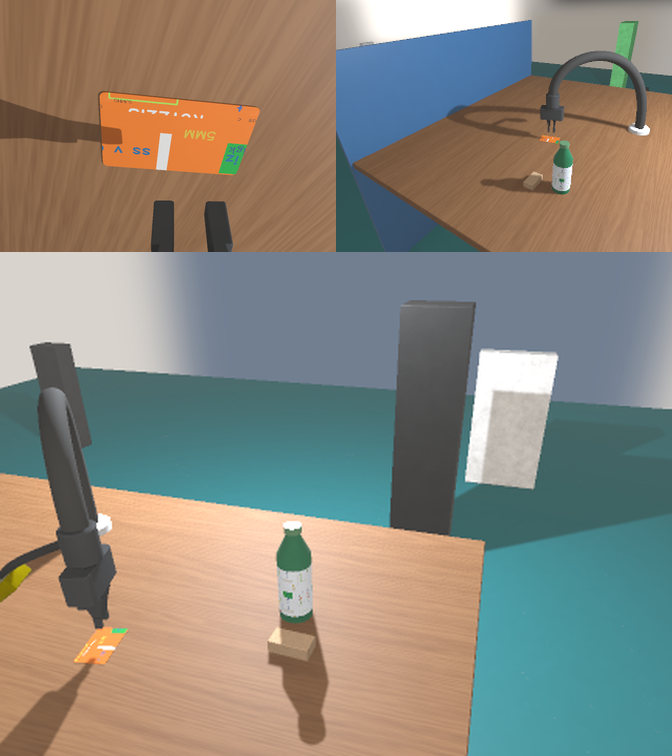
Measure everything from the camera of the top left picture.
Of the surface at column 107, row 42 and the card @ column 174, row 133, the camera is farther from the card @ column 174, row 133.
Relative to the camera, the surface at column 73, row 57 sits at a depth of 5.2 inches.
Comparing the surface at column 44, row 146 with the surface at column 249, row 232, the nearer to the camera is the surface at column 44, row 146.
The distance from the camera to the surface at column 232, row 95 is 5.6 inches.
The surface at column 262, row 0 lies at roughly 4.5 inches from the camera.
In the real scene, the card @ column 174, row 133 and the surface at column 232, row 95 are separated by 1.5 inches, point to point.
From where the picture was taken, the surface at column 282, row 185 is about 7.4 inches away.
A string stretched from the surface at column 44, row 146 to the surface at column 73, row 57 would measure 2.5 inches.
